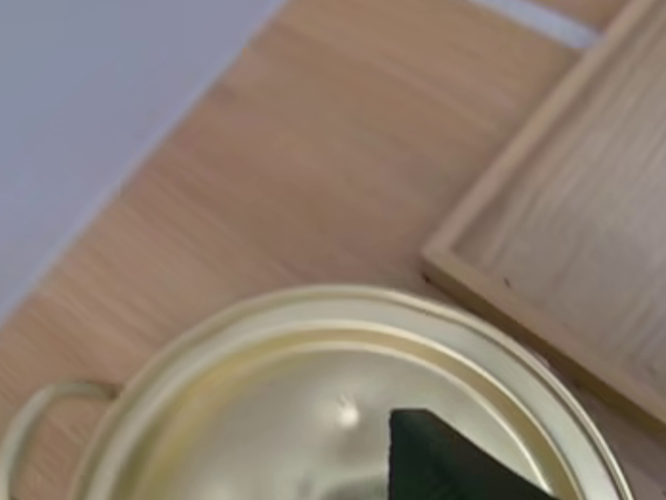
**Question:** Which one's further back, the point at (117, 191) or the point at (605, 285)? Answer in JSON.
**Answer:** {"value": "point at (117, 191)"}

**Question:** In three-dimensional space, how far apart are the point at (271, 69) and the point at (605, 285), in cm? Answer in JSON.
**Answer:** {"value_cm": 23.7}

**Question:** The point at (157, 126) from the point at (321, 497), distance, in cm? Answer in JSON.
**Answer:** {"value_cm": 26.5}

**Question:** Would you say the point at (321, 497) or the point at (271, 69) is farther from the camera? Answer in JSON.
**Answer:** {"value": "point at (271, 69)"}

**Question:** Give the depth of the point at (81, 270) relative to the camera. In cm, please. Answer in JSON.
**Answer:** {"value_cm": 43.3}

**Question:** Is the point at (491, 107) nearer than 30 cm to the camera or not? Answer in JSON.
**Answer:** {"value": false}

